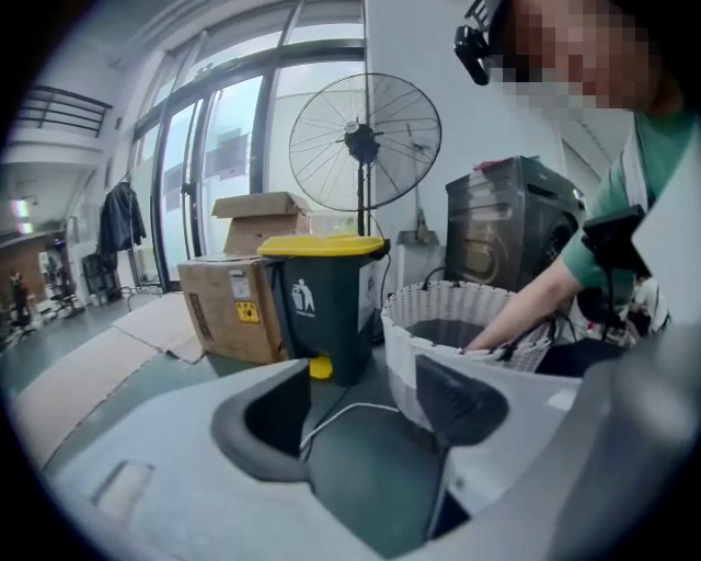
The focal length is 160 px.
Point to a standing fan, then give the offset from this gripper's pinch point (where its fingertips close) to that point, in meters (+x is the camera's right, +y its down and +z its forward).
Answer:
[367,136], offset (0.035, -0.732, 0.543)

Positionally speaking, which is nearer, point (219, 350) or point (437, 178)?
point (219, 350)

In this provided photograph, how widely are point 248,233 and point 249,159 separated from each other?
897 millimetres

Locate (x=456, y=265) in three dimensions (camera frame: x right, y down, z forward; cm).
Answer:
(49.6, -5.8, 76.7)

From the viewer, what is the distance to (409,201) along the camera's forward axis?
1.009 meters

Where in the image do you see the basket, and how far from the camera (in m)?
(454,311), 0.515 m

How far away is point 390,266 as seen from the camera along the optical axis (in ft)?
3.687

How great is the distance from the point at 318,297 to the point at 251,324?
343 mm

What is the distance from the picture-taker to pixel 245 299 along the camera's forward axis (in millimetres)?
535

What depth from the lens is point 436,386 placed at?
82mm

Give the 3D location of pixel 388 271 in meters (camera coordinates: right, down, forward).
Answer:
(0.207, -0.041, 1.131)

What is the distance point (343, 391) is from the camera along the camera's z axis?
0.538m

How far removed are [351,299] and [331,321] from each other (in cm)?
9.1

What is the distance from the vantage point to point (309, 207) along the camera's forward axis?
1.119 metres

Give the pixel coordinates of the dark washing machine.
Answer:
(510, 225)

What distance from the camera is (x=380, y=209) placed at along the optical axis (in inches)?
40.28

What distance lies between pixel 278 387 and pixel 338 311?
0.387 meters

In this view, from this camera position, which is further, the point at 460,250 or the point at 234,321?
the point at 460,250

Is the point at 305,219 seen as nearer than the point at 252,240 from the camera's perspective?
No

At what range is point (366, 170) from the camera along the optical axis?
2.564ft
